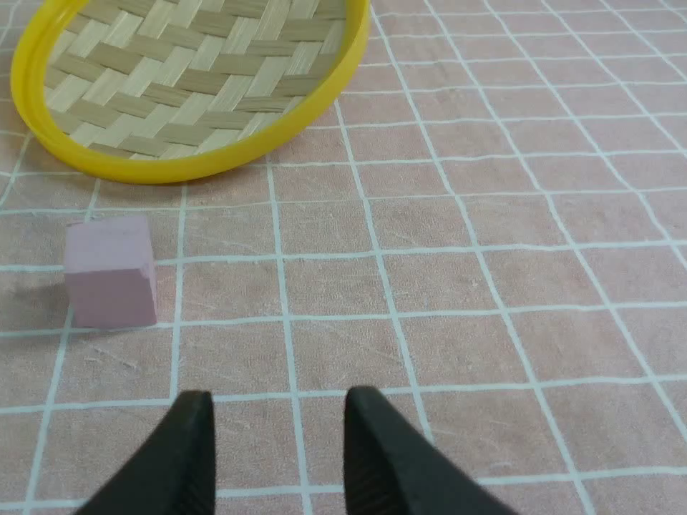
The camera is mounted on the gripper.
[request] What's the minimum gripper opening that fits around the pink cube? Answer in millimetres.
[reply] 37 millimetres
